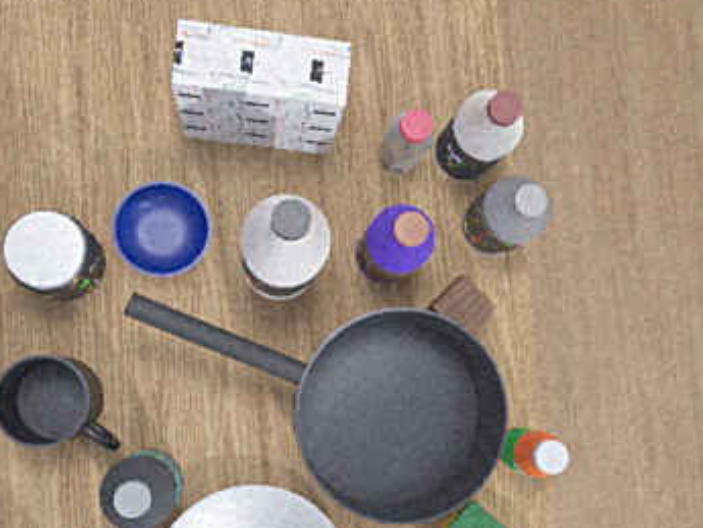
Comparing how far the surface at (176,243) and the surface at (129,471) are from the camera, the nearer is the surface at (129,471).
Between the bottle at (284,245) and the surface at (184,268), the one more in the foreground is the bottle at (284,245).
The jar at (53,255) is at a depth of thirty-seven inches.
